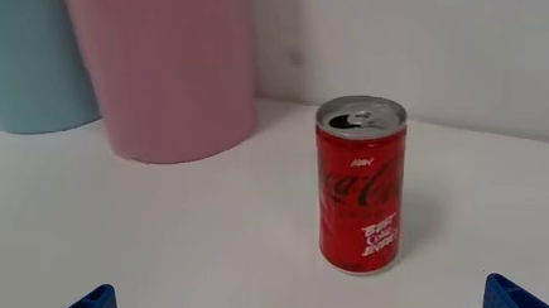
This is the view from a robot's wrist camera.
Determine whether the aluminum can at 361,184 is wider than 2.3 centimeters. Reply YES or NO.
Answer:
YES
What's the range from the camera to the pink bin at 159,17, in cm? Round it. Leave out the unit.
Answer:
38
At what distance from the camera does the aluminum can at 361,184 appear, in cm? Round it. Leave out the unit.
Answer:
28
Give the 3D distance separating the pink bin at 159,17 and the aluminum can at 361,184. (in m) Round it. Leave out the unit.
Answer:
0.21
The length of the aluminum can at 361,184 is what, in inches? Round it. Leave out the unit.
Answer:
4
